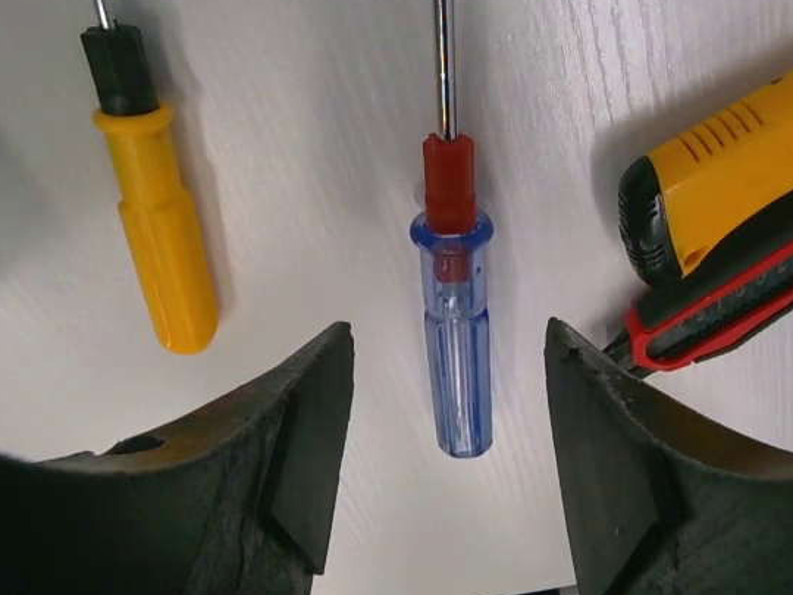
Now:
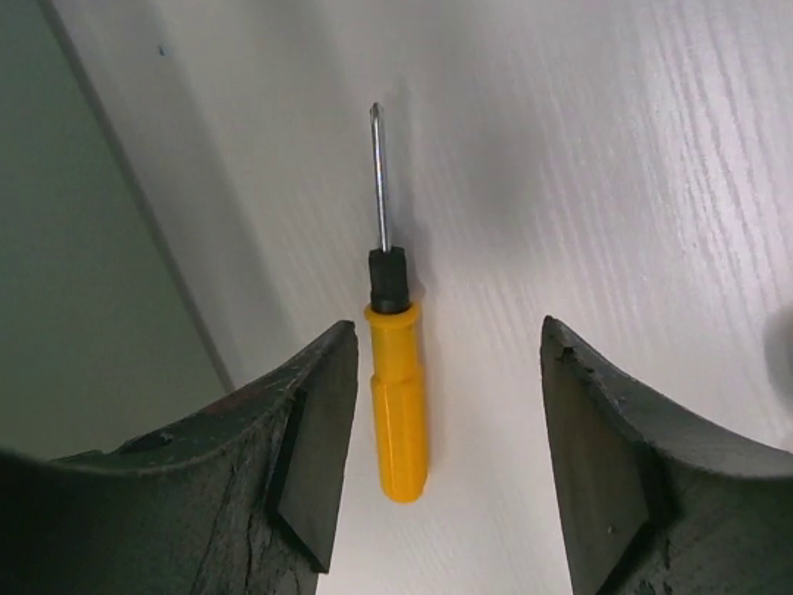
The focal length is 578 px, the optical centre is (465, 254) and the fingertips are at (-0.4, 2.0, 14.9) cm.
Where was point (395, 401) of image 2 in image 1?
[153, 231]
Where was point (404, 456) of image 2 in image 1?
[177, 299]
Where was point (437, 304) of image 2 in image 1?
[202, 110]
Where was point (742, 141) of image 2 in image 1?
out of view
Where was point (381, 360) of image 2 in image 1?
[125, 176]
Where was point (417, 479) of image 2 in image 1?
[200, 327]
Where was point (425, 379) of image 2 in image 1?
[196, 206]
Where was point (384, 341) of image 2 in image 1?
[125, 151]
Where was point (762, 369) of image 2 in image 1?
[588, 189]
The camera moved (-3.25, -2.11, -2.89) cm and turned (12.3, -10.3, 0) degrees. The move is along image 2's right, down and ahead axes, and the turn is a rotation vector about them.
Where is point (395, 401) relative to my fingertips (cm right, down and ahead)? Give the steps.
Match in image 1: (153, 231)
Lens distortion: small
With the camera's turn undone = (153, 231) rotated by (-12.3, 10.3, 0) degrees = (274, 353)
Disparity in x = 274 - 395 = -121 px
Pixels from centre = 274 - 465 = -191 px
Depth = (focal length · move right - pixels from centre · move ahead) / disparity = (578 · (-3.25) - (-191) · (-2.89)) / (-121) = (-1878.5 - 551.99) / (-121) = -2430.49 / (-121) = 20.1 cm
Right of the camera = (x - centre x) · depth / focal length = (395 - 465) · 20.1 / 578 = -2.4 cm
Down from the camera = (y - centre y) · depth / focal length = (401 - 254) · 20.1 / 578 = 5.1 cm
From the fingertips = (right, down, depth) - fingertips = (-2.4, 5.1, 20.1) - (-0.4, 2.0, 14.9) = (-2.0, 3.1, 5.2) cm
Is that point where the fingertips would close? no
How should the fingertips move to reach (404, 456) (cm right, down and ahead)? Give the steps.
Match in image 1: (177, 299)
Lens distortion: small
With the camera's turn undone = (177, 299) rotated by (-12.3, 10.3, 0) degrees = (289, 420)
Disparity in x = 289 - 404 = -115 px
Pixels from centre = 289 - 465 = -176 px
Depth = (focal length · move right - pixels from centre · move ahead) / disparity = (578 · (-3.25) - (-176) · (-2.89)) / (-115) = (-1878.5 - 508.64) / (-115) = -2387.14 / (-115) = 20.8 cm
Right of the camera = (x - centre x) · depth / focal length = (404 - 465) · 20.8 / 578 = -2.2 cm
Down from the camera = (y - centre y) · depth / focal length = (456 - 254) · 20.8 / 578 = 7.3 cm
From the fingertips = (right, down, depth) - fingertips = (-2.2, 7.3, 20.8) - (-0.4, 2.0, 14.9) = (-1.8, 5.3, 5.9) cm
Is that point where the fingertips would close? no
